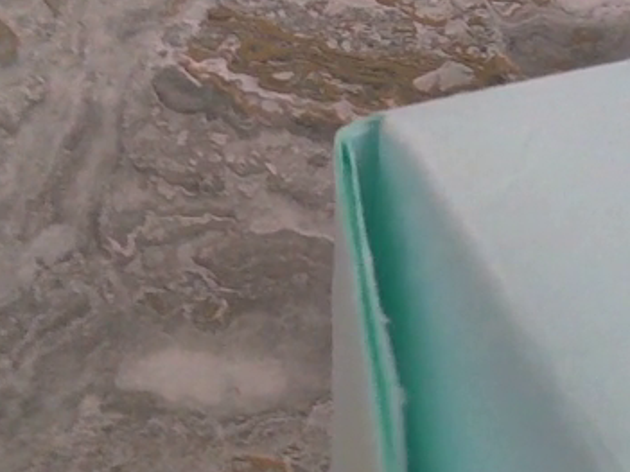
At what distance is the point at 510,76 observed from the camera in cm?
18.5

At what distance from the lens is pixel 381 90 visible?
18.1cm

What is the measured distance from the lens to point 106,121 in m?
0.17

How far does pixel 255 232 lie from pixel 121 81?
5.1cm

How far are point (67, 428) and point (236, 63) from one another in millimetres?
95

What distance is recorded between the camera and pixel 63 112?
17.2 centimetres

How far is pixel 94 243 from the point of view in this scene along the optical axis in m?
0.16

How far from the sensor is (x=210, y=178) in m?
0.17

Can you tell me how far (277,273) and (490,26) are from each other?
0.09m

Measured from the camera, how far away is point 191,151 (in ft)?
0.55

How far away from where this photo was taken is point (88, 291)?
0.15 m

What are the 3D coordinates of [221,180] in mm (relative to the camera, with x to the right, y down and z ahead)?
(-21, -12, 166)

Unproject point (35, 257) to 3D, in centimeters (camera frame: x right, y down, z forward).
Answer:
(-5.9, 0.5, 15.5)

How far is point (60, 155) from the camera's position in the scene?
0.17 m

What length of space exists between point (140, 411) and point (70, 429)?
0.044 feet

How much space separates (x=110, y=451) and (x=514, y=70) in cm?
13.5

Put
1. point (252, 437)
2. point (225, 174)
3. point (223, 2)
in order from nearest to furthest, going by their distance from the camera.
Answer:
point (252, 437)
point (225, 174)
point (223, 2)

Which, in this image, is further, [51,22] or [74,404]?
[51,22]

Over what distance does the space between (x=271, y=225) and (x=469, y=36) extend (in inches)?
3.07

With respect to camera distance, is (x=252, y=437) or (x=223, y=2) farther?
(x=223, y=2)

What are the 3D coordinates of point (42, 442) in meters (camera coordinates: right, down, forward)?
(-0.052, 0.040, 0.137)

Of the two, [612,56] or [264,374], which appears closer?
[264,374]

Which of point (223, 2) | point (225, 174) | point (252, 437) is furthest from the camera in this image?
point (223, 2)
